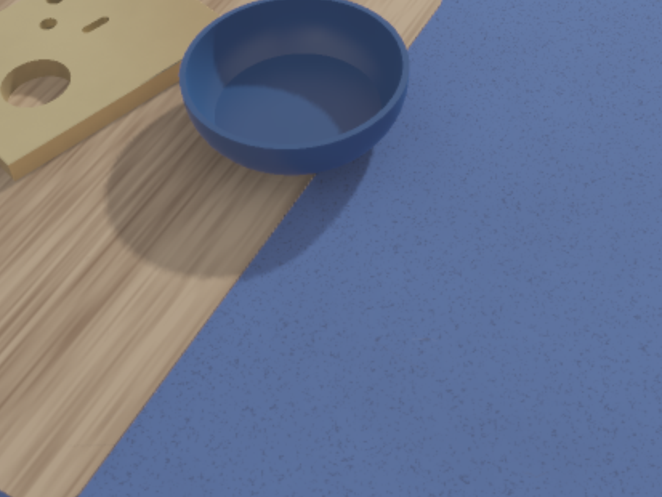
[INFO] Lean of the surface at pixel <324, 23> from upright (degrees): 16
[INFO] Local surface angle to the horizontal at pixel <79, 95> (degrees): 0
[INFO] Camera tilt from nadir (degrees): 37
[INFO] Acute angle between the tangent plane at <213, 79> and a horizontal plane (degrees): 56
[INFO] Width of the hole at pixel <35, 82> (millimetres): 33
